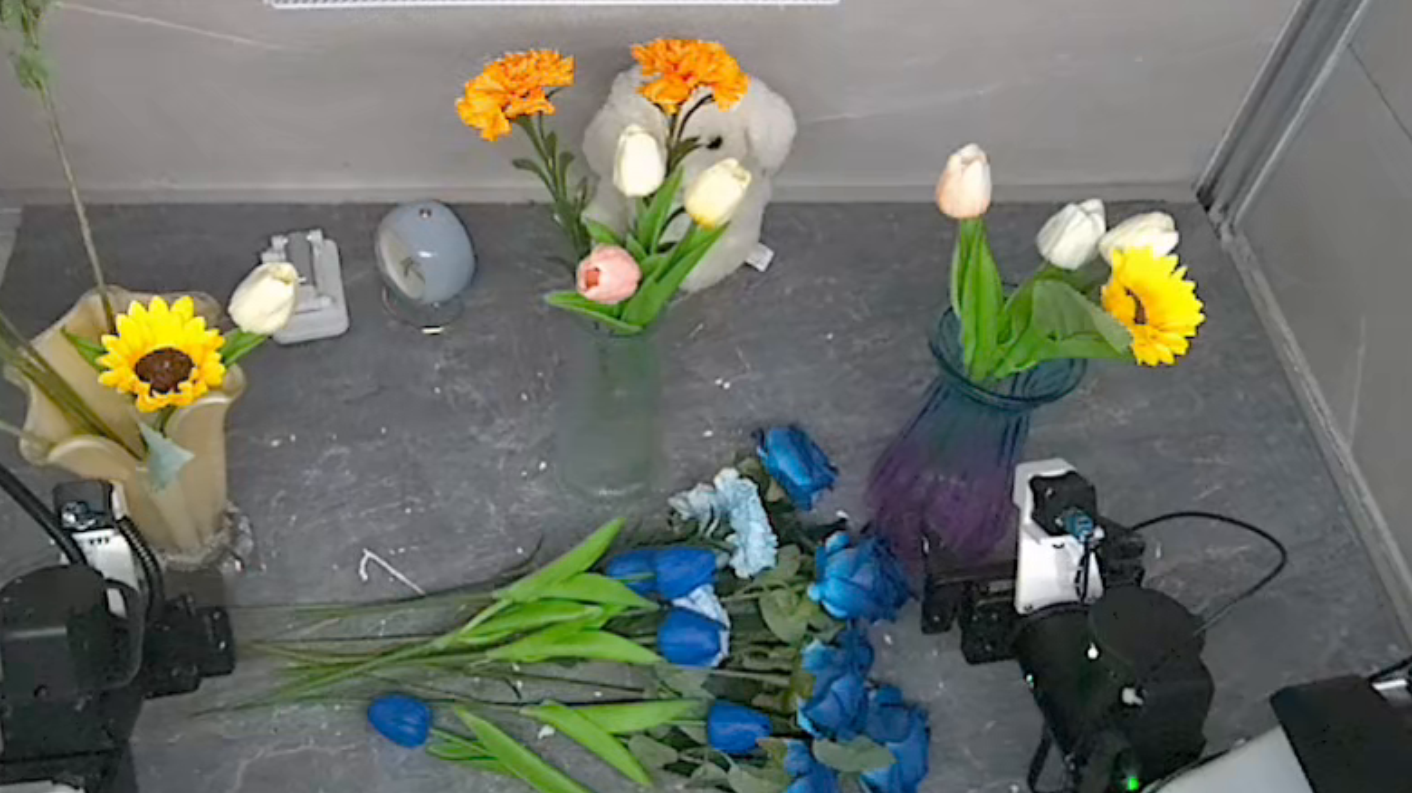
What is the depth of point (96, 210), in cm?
123.4
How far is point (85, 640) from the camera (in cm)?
71.1
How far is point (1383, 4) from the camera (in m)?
1.070
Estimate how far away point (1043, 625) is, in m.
0.809
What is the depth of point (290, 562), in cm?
100.1
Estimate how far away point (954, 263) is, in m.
0.864
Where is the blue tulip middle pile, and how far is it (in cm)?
(732, 726), 86.5 cm
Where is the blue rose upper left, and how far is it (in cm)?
(542, 745), 90.2 cm
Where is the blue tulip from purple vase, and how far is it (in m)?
(574, 620), 0.878 m
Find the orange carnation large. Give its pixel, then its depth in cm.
(674, 71), 82.9 cm
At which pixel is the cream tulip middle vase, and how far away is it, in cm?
(638, 165), 83.0 cm
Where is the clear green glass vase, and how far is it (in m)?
(614, 381), 0.942 m
